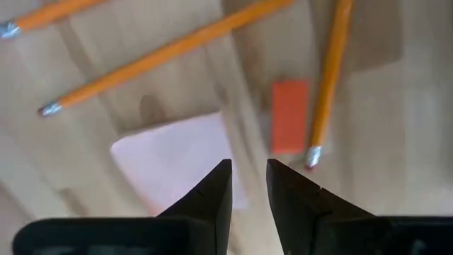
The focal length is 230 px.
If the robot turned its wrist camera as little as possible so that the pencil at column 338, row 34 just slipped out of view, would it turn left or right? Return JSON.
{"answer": "left"}
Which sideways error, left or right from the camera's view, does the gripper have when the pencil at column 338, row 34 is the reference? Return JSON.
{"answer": "left"}
